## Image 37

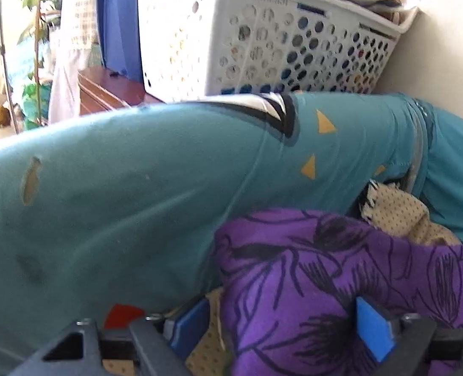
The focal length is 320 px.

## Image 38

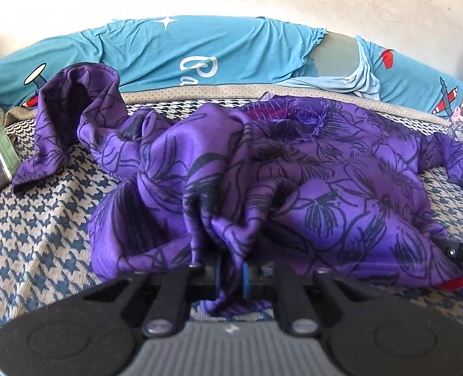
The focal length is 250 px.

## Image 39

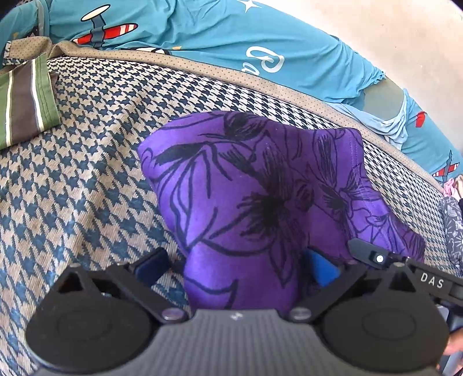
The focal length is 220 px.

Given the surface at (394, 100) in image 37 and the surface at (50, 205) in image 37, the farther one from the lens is the surface at (394, 100) in image 37.
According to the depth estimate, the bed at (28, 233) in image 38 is 18.1 centimetres from the camera.
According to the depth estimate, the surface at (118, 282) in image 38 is 8.2 centimetres from the camera.
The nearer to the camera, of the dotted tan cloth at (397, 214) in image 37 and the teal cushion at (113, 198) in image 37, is the teal cushion.
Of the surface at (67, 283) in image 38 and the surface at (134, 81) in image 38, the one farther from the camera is the surface at (134, 81) in image 38.
